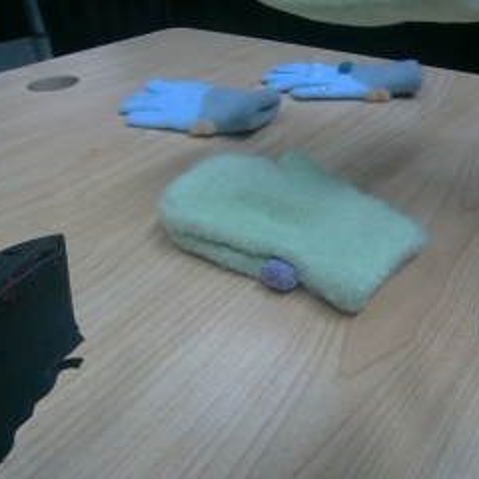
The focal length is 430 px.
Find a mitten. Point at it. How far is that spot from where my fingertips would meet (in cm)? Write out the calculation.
Where the fingertips would meet: pixel (276, 264), depth ≈ 11.2 cm
Mitten: pixel (260, 214), depth ≈ 19.2 cm
Forward = object depth - fingertip depth = 19.2 - 11.2 = 8.0 cm
Right of the fingertips ≈ 0.0 cm
Down from the fingertips ≈ -1.7 cm
Straight-line distance = sqrt(forward^2 + right^2 + down^2) = sqrt(8.0^2 + 0.0^2 + (-1.7)^2) = 8.2 cm
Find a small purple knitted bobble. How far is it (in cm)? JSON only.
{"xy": [280, 276], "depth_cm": 17.4}
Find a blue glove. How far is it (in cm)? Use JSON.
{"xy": [200, 108], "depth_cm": 32.1}
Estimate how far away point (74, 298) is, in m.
0.182
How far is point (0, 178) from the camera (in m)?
0.270
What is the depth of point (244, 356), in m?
0.156
